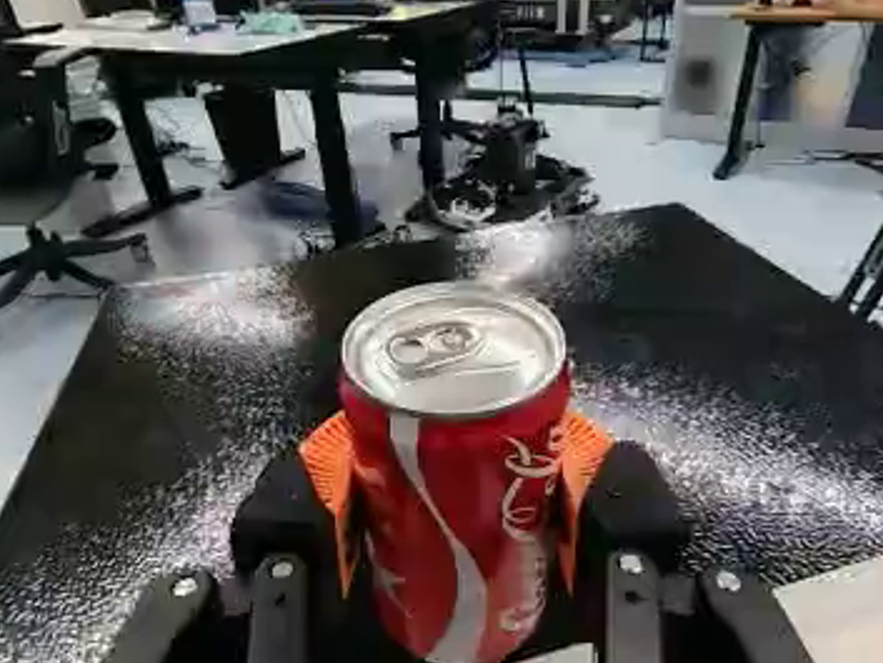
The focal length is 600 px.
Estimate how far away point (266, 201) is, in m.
2.804
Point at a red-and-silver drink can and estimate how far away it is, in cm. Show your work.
Location: (454, 366)
Edges: (356, 475), (556, 475)
Apparent size = 556 - 356 = 200 px
Physical size: about 4.9 cm
Distance = focal length * physical size / apparent size = 600 * 4.9 / 200 = 14.7 cm
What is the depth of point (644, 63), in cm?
508.2
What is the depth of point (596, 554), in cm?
13.0
